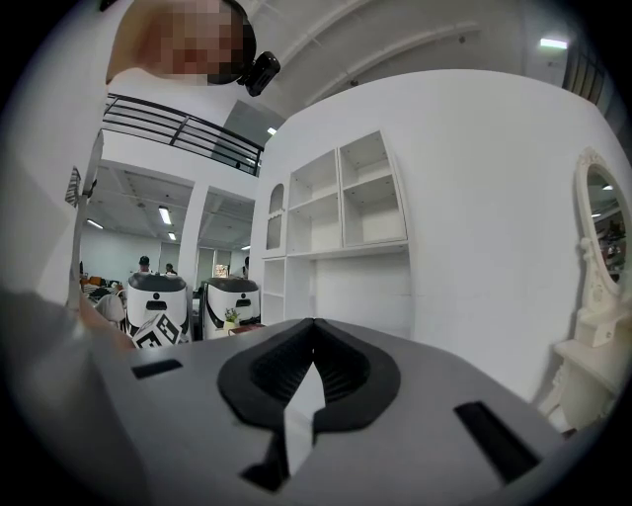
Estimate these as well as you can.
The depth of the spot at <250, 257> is 2.05 m.
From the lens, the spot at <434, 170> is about 0.65 m away.
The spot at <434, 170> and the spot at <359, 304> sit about 0.91 m from each other.
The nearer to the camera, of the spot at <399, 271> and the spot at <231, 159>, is the spot at <399, 271>.
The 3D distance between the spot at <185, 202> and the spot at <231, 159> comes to 1.41 m.
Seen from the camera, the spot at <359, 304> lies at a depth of 0.87 m.
